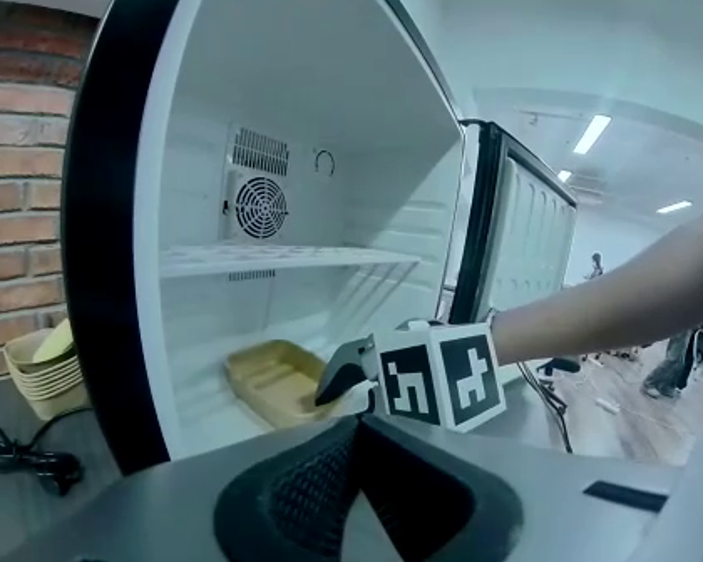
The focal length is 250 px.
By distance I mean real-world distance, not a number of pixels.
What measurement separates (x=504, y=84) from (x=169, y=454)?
6.969 ft

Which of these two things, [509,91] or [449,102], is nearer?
[449,102]

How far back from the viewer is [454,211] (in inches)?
14.42

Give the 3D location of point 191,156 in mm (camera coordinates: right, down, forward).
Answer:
(-178, -141, 241)

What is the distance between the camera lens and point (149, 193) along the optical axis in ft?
0.220

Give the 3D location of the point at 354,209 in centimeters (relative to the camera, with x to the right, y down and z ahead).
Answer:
(0.5, -13.1, 45.6)

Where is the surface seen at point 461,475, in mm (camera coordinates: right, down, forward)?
(31, 54, 56)

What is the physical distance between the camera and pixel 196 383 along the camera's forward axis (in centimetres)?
29.2

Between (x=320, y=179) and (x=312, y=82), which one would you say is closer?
(x=312, y=82)

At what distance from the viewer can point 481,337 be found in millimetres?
157

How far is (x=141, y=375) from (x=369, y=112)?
35.5 centimetres

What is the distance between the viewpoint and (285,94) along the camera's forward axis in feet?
0.839

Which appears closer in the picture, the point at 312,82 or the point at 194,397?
the point at 312,82

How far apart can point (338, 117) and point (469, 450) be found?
380 millimetres

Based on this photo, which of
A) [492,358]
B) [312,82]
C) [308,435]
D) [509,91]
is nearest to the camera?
[308,435]

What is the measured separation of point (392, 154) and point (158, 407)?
0.441 meters

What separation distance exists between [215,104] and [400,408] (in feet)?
1.179

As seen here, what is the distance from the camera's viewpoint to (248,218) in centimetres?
31.6

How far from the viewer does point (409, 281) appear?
41.3cm

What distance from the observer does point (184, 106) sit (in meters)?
0.216

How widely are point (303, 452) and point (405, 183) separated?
15.93 inches

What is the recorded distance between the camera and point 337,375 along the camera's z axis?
280 mm

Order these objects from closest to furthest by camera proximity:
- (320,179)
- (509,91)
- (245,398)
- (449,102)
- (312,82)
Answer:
(312,82) < (449,102) < (245,398) < (320,179) < (509,91)
